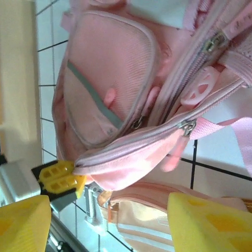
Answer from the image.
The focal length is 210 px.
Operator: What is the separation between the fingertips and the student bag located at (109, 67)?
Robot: 18.6 cm.
